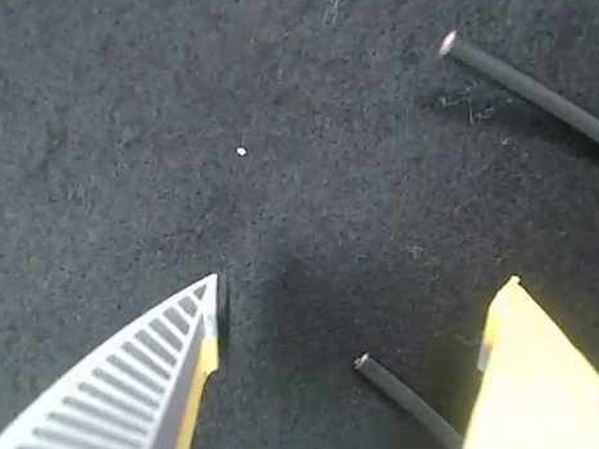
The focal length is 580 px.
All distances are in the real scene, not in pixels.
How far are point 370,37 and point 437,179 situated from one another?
0.126 ft

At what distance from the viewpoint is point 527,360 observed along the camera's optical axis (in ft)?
0.344

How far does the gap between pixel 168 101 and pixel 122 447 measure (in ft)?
0.280

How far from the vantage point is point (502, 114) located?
0.147 metres

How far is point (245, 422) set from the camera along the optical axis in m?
0.150

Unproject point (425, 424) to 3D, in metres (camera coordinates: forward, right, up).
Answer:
(0.155, 0.032, -0.051)

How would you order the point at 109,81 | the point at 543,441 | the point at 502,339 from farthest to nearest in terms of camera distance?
1. the point at 109,81
2. the point at 502,339
3. the point at 543,441

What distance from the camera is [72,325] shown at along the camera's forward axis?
0.471 feet

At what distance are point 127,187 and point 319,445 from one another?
82 mm

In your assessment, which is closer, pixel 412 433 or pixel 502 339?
pixel 502 339

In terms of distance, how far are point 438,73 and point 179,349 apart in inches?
3.56

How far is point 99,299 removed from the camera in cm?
14.3

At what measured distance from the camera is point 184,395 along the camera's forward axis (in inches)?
3.76

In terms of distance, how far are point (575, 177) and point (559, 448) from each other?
0.278 ft

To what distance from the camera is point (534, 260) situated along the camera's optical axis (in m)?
0.152

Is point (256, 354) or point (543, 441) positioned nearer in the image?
point (543, 441)

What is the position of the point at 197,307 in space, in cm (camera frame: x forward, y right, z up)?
(11.2, -2.0, -1.6)

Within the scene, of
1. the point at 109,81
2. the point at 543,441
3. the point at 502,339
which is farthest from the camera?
the point at 109,81

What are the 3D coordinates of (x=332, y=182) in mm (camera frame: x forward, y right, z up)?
(145, 8, 10)

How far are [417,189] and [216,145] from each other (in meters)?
0.051

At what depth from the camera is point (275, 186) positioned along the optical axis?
0.144 m

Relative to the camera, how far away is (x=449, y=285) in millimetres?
151

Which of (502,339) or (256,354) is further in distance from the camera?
(256,354)
